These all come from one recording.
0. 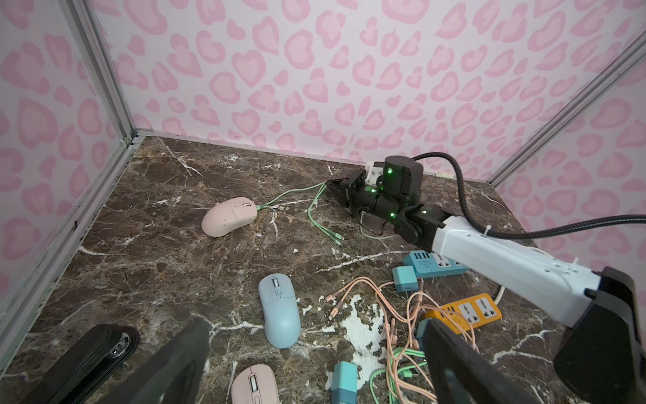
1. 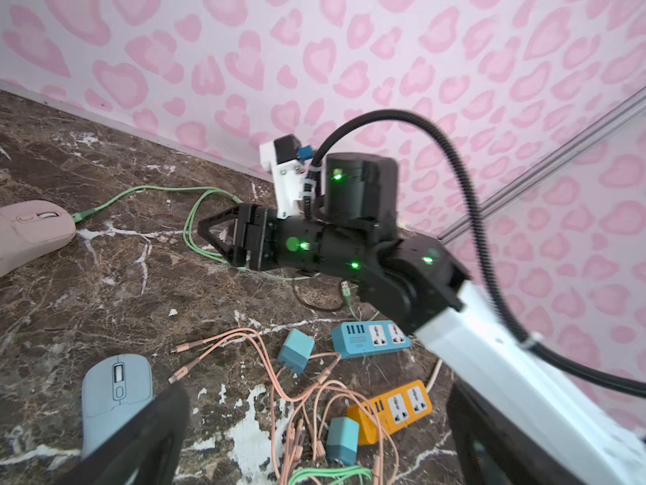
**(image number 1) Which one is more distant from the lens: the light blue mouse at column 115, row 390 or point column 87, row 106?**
Point column 87, row 106.

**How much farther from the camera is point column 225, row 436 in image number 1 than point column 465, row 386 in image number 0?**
246 mm.

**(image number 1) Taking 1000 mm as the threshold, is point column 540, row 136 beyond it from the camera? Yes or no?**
No.

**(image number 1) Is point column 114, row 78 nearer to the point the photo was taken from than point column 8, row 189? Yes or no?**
No.

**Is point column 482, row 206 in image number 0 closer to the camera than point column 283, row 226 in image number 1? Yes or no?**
No.

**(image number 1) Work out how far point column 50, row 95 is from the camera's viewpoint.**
About 423 mm.

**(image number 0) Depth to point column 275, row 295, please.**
About 373 mm.

